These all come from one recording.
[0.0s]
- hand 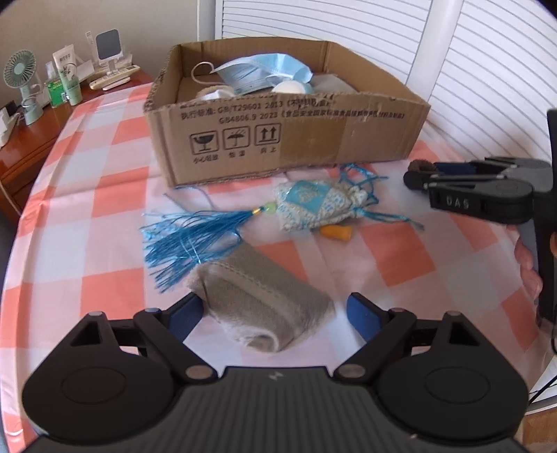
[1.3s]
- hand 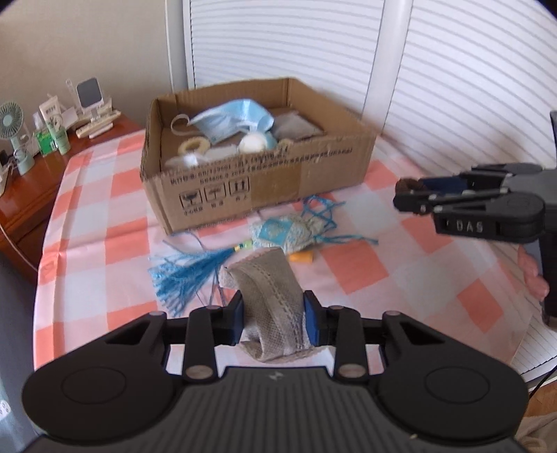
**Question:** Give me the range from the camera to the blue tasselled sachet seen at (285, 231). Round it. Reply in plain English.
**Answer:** About 0.25 metres from the camera.

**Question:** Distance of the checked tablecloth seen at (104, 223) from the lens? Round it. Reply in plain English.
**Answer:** I'd estimate 0.27 metres.

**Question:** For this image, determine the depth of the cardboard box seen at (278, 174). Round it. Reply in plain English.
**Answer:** Roughly 0.26 metres from the viewpoint.

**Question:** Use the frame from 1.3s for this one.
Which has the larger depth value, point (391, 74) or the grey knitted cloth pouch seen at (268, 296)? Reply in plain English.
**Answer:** Point (391, 74) is the more distant one.

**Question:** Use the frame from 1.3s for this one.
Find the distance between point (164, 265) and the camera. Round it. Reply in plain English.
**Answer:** Depth: 0.24 metres.

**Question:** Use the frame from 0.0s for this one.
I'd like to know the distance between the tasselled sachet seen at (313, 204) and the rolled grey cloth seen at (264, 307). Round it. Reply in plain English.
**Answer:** 0.08 metres

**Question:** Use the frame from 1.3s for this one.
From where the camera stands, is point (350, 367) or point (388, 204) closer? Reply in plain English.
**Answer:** Point (350, 367), I think.

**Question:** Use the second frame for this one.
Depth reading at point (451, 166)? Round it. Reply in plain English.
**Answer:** It's roughly 0.39 metres from the lens.

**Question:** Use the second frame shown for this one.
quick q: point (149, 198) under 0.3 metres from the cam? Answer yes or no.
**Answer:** Yes

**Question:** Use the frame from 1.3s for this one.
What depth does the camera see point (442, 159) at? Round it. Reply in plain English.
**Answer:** 0.40 metres or so.

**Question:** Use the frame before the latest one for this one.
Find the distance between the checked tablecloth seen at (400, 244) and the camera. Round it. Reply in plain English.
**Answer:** 0.20 metres.

